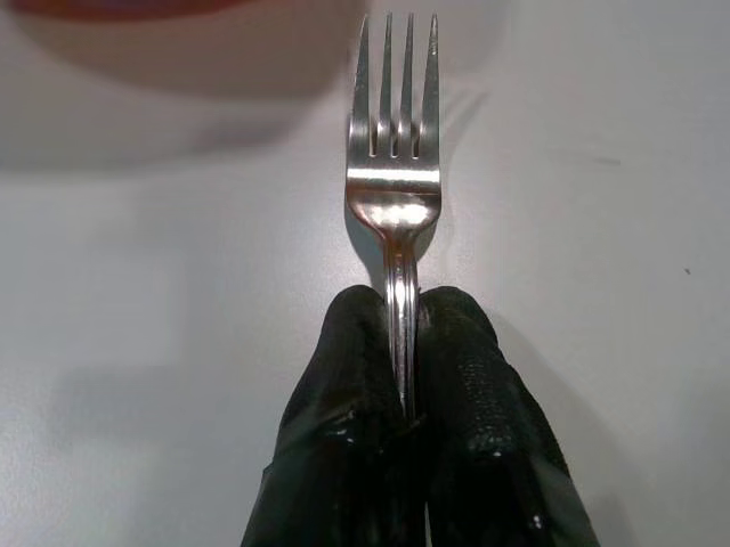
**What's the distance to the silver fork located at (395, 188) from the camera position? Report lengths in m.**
0.107 metres or so.

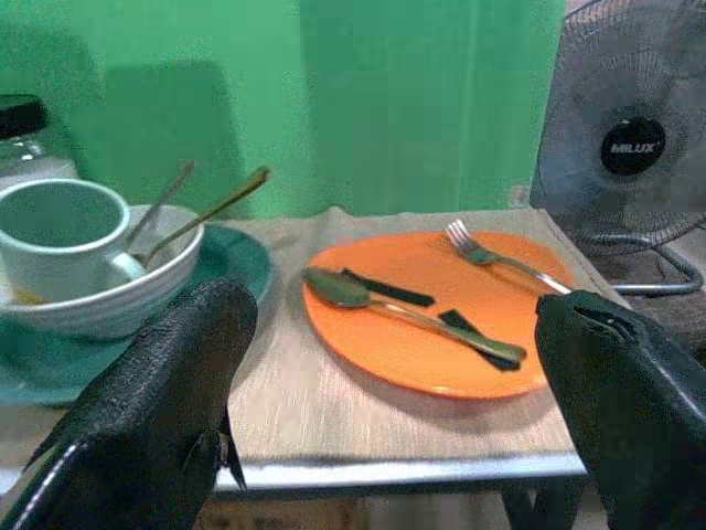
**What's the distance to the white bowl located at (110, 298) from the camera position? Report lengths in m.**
0.287 metres or so.

